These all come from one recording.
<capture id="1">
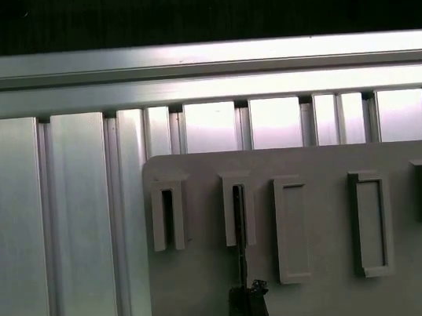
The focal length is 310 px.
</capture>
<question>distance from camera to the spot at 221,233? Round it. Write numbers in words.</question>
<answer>eighteen centimetres</answer>
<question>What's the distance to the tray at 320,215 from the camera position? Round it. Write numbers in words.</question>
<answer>eighteen centimetres</answer>
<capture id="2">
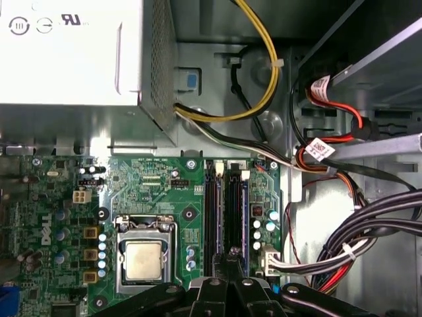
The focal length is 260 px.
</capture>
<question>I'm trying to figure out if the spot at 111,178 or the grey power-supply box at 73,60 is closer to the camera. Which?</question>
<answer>the grey power-supply box at 73,60</answer>
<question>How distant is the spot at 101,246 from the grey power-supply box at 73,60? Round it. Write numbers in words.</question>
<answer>seventeen centimetres</answer>
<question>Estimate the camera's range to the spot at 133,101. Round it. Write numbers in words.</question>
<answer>nine centimetres</answer>
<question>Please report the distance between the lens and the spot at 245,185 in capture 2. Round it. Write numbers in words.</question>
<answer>twenty-two centimetres</answer>
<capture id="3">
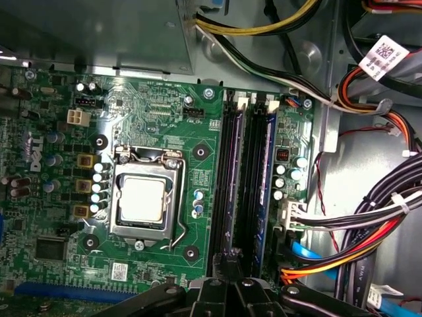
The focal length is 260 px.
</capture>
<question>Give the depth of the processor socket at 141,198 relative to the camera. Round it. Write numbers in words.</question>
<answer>nineteen centimetres</answer>
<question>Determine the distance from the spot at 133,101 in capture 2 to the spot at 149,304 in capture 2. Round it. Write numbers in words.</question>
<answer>seven centimetres</answer>
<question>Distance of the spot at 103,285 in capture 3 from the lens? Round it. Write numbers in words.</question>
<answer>nineteen centimetres</answer>
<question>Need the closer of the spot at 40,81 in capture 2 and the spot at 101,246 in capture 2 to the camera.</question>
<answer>the spot at 40,81 in capture 2</answer>
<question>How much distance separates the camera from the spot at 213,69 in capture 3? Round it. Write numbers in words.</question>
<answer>twenty centimetres</answer>
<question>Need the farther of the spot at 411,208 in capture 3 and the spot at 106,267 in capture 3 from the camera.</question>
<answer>the spot at 106,267 in capture 3</answer>
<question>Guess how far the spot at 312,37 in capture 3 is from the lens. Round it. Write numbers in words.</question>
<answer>twenty centimetres</answer>
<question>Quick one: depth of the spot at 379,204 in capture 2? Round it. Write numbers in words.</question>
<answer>seventeen centimetres</answer>
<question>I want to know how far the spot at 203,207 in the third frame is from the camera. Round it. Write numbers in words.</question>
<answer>nineteen centimetres</answer>
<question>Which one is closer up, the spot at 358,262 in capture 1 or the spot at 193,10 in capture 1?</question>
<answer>the spot at 358,262 in capture 1</answer>
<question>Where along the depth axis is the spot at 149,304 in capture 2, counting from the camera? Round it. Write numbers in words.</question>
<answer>nine centimetres</answer>
